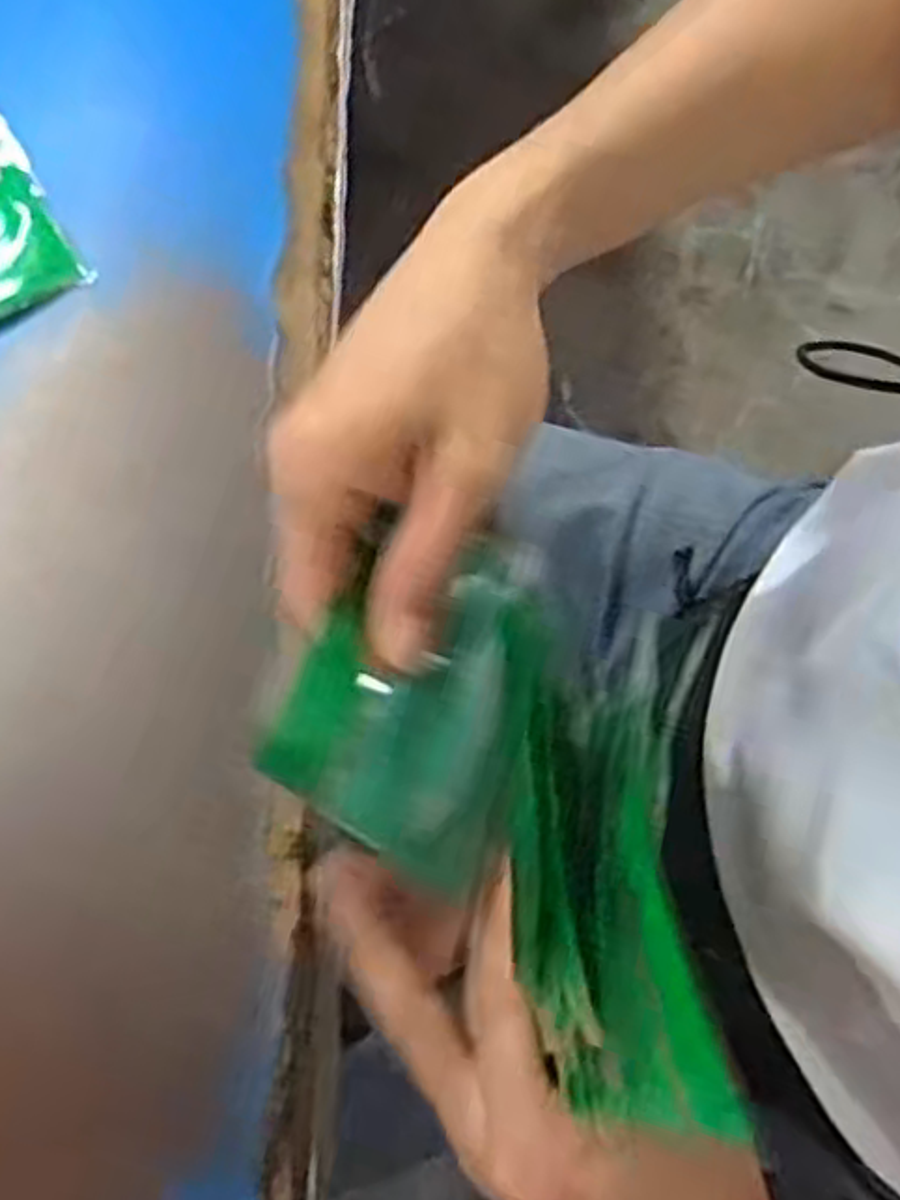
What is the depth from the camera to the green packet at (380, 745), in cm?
33.3
